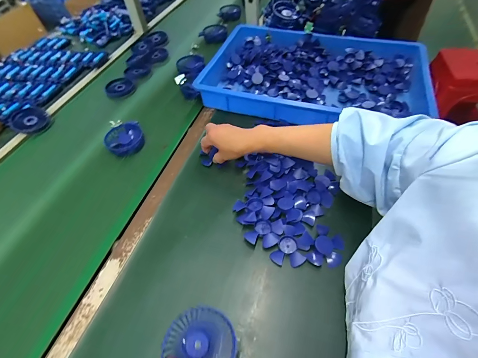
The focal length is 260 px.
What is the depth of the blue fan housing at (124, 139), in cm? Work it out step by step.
Edges: (103, 139), (145, 139)
True span ≈ 9.9 cm
Span in pixels = 145 - 103 = 42 px
Depth = focal length × true span / span in pixels = 260 × 9.9 / 42 = 61.3 cm
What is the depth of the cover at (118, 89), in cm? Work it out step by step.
Edges: (105, 93), (134, 83)
True span ≈ 9.2 cm
Span in pixels = √((134 - 105)² + (93 - 83)²) = 31 px
Depth = focal length × true span / span in pixels = 260 × 9.2 / 31 = 77.2 cm
